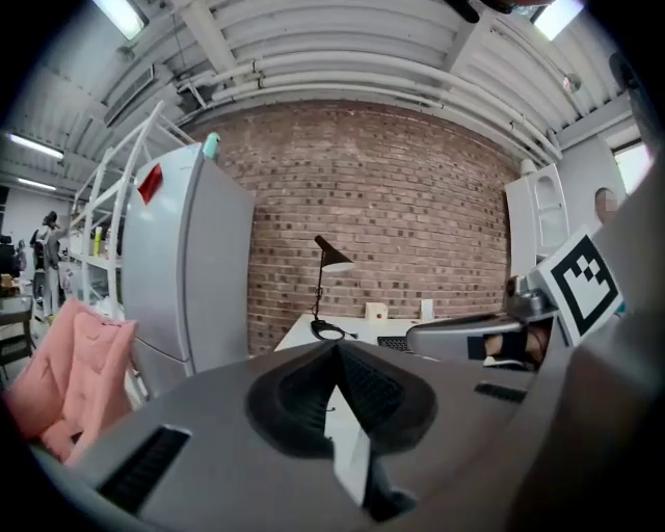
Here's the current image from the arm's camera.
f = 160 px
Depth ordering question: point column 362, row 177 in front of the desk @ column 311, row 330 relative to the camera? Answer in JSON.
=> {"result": false}
